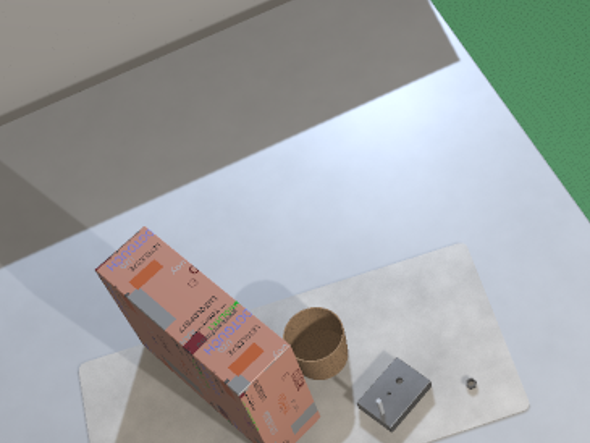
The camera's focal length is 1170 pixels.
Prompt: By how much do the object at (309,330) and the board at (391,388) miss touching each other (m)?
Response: 0.04 m.

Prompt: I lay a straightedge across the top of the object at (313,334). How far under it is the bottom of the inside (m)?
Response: 0.04 m.

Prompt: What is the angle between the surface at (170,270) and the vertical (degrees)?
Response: 90 degrees.

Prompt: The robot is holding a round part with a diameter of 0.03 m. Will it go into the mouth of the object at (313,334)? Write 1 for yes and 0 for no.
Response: 1

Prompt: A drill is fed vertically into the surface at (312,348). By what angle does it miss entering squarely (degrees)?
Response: 0 degrees.

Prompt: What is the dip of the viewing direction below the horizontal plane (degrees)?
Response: 55 degrees.

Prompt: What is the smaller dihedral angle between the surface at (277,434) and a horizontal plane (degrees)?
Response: 90 degrees.

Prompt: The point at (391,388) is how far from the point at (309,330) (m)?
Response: 0.11 m.

